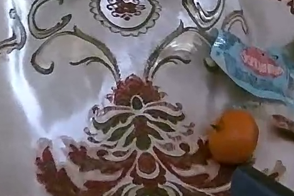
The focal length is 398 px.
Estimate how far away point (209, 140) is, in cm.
26.6
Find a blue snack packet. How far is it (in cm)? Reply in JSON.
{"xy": [257, 71], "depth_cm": 31.3}
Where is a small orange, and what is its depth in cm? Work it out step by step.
Position in the image: (234, 136)
Endpoints: (227, 165), (238, 109)
Apparent size = √((238 - 227)² + (165 - 109)²) = 57 px
Actual size ≈ 3.9 cm
Depth = focal length · actual size / apparent size = 398 · 3.9 / 57 = 27.2 cm
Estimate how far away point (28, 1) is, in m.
0.368
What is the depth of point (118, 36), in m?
0.323
